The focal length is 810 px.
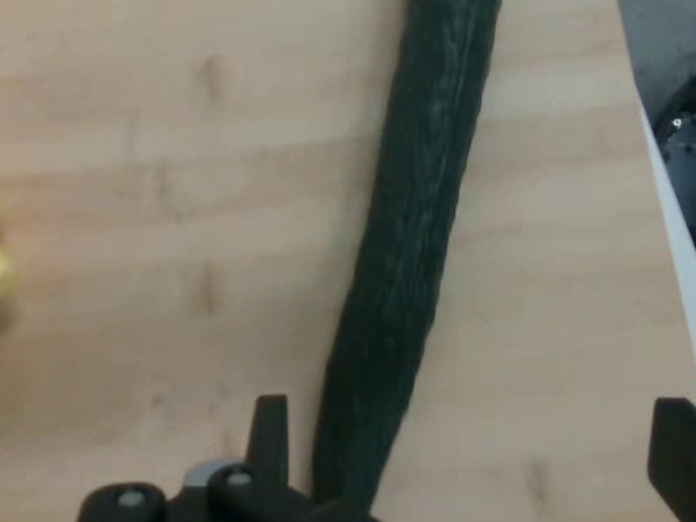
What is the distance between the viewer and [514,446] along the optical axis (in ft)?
1.05

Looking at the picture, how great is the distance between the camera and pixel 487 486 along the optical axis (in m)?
0.32

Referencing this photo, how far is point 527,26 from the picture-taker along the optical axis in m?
0.37

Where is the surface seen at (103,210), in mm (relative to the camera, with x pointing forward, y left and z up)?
(364, 109, 23)

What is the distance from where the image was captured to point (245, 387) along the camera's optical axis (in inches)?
13.30

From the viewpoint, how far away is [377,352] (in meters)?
0.32

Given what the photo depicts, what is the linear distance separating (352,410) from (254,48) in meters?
0.17

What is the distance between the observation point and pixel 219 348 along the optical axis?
13.50 inches

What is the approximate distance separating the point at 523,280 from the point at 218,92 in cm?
16.1

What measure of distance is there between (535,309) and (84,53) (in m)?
0.24

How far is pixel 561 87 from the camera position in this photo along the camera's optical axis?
364mm

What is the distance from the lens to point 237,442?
1.087 feet

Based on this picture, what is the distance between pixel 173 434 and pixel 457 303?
0.13 m

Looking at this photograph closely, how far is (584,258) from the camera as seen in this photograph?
1.121ft

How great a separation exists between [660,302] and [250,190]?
0.18 m

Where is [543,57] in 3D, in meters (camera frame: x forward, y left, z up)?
(0.368, -0.087, 0.090)

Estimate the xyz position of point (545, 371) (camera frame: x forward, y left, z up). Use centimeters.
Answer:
(32.9, -7.9, -4.4)

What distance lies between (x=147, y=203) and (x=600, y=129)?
0.658ft
